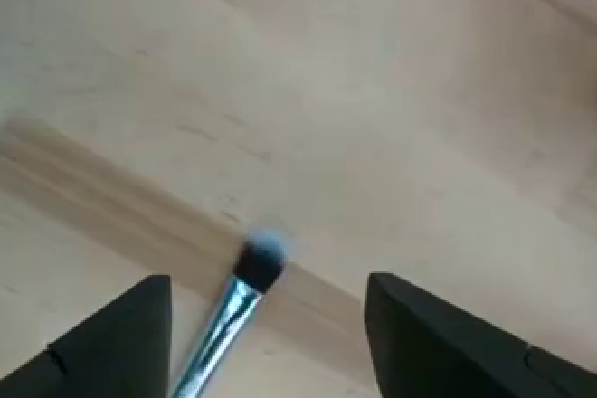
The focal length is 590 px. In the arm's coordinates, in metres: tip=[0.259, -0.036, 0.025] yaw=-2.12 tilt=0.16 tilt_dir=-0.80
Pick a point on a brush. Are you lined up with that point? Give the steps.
Brush: pixel (259, 265)
Going straight down, the gripper lands at: (263, 247)
Gap right in the picture ≈ -0.001 m
Gap up in the picture ≈ -0.004 m
Picture right, in the arm's axes = (cos(yaw), sin(yaw)) = (cos(-2.12), sin(-2.12)) = (-0.522, -0.853)
Picture up, in the arm's axes = (-sin(yaw), cos(yaw)) = (0.853, -0.522)
Move = gap right × picture right + gap up × picture up = -0.001 × (-0.522, -0.853) + (-0.004) × (0.853, -0.522) = (-0.003, 0.003) m
Goal = tip + move = (0.259, -0.036) + (-0.003, 0.003) = (0.256, -0.033) m
Distance to move = √((-0.003)² + 0.003²) = 0.004 m
Lined up (within 0.02 m)? 0.004 < 0.02, so yes
